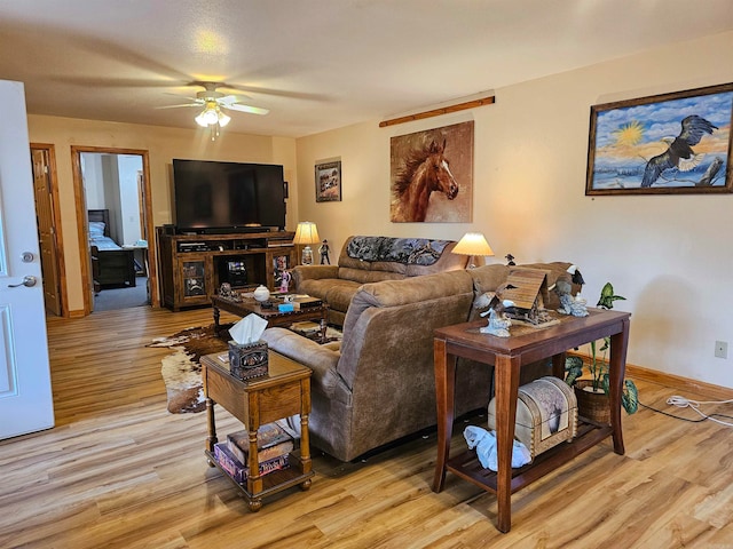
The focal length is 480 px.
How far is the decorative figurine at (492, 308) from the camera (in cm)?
204.3
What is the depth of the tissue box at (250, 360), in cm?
203.1
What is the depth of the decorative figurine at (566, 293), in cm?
238.7
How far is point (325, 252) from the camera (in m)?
6.707
